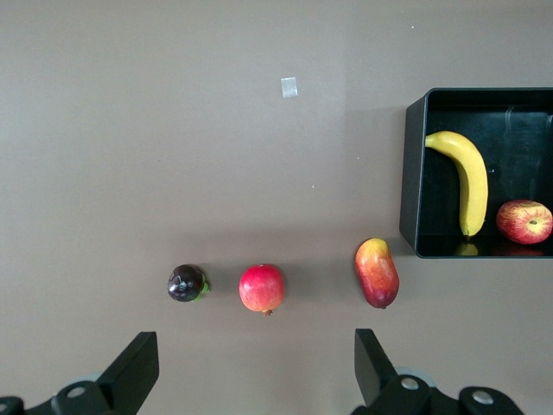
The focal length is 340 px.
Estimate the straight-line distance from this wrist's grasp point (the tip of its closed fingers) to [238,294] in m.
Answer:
0.459

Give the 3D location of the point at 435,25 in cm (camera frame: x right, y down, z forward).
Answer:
(24.9, -29.5, 52.7)

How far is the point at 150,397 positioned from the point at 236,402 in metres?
0.168

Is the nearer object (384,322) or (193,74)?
(193,74)

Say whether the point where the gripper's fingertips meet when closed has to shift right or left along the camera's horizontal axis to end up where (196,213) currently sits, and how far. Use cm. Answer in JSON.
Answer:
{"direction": "left", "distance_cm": 13.4}

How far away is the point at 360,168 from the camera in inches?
22.36

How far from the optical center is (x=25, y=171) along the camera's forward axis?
0.578 m

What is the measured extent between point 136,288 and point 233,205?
0.784ft

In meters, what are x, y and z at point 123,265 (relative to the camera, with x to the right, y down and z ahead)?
(-0.283, 0.099, 0.604)

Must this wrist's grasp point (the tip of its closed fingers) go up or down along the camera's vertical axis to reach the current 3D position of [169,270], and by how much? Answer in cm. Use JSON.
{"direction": "down", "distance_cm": 4.4}

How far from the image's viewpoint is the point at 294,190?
57.5 cm

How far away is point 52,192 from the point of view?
58.4 cm

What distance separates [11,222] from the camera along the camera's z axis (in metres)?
0.595

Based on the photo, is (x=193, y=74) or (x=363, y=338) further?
(x=193, y=74)

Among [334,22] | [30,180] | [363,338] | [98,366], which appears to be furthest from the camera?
[98,366]

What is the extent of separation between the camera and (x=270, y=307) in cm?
54.9

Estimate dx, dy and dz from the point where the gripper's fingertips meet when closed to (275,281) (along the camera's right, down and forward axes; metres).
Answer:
(0.004, 0.053, 0.389)

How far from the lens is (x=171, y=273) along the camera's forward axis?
23.84 inches

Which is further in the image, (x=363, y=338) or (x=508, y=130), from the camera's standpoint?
(x=508, y=130)

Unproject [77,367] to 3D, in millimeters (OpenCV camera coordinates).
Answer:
(-391, 303, 643)

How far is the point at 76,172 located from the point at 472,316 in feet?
2.474

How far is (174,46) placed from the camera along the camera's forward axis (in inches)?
21.17

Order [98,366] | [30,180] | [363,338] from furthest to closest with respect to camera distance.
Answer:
[98,366], [30,180], [363,338]

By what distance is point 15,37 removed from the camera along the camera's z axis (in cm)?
54.0

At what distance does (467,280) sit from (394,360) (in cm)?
20.1

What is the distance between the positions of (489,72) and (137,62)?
1.878ft

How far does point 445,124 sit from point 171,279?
0.523 meters
